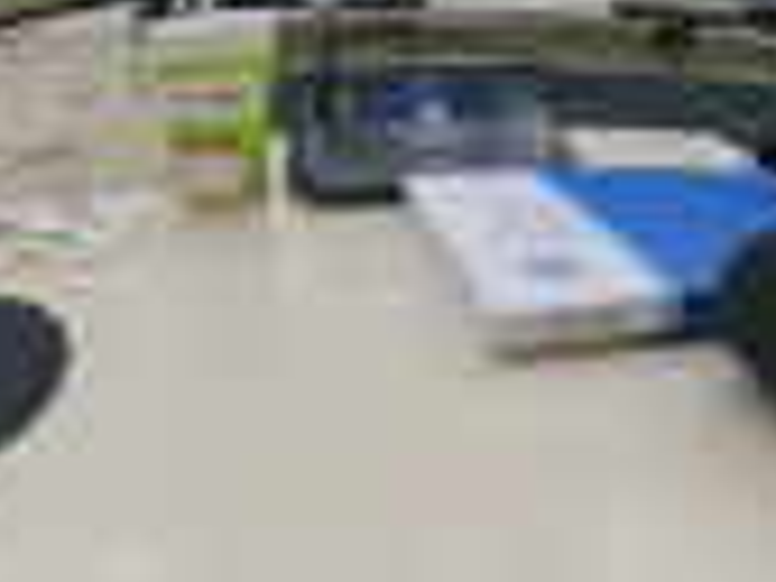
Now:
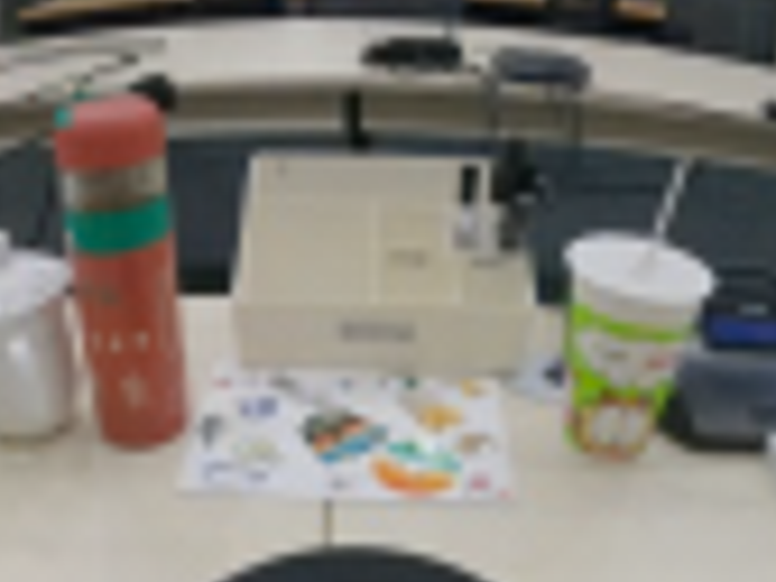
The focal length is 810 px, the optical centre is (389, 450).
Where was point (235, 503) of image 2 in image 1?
out of view
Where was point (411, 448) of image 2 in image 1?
[39, 232]
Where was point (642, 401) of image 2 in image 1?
[224, 142]
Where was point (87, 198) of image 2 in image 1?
out of view
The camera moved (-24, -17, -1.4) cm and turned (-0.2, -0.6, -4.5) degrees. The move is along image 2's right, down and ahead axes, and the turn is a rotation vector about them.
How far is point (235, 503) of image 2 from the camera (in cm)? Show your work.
Same point in image 1: out of view, so can't triangulate
Depth by eye ≈ 48.7 cm
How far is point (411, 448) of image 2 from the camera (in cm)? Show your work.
Same point in image 1: (39, 232)
Lens distortion: too large to triangulate
Depth by eye ≈ 53.5 cm
